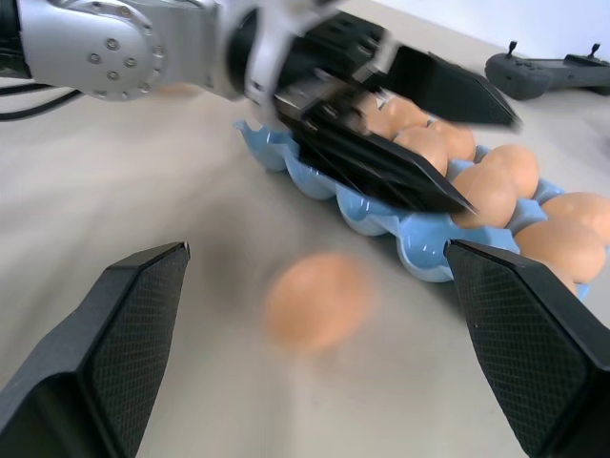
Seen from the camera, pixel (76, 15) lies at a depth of 156mm.
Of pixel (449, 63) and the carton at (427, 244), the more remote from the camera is the carton at (427, 244).
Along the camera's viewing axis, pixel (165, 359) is 84mm out.
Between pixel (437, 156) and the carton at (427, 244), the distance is 63mm.
